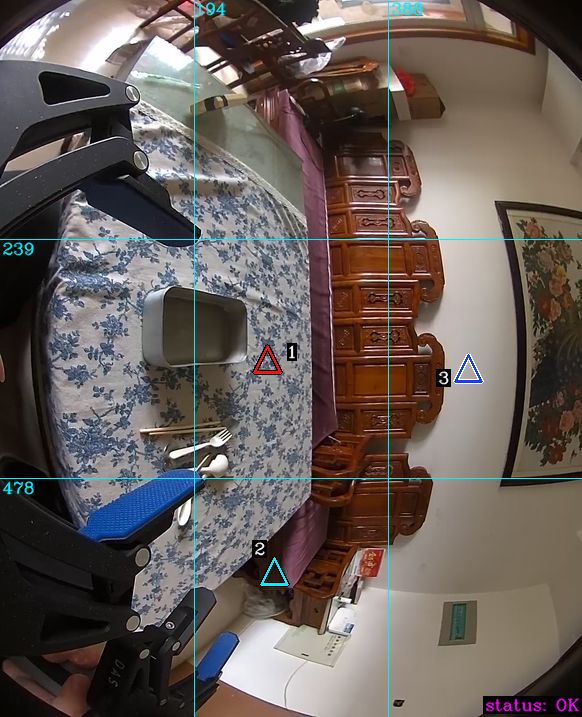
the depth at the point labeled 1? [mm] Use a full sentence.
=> From where the picture was taken, the point labeled 1 is about 719 millimeters away.
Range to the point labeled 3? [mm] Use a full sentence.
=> The point labeled 3 sits 1326 millimeters from the camera.
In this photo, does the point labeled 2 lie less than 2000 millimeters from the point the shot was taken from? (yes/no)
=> yes
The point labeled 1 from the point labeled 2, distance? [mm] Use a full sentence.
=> The actual distance between the point labeled 1 and the point labeled 2 is close to 1153 millimeters.
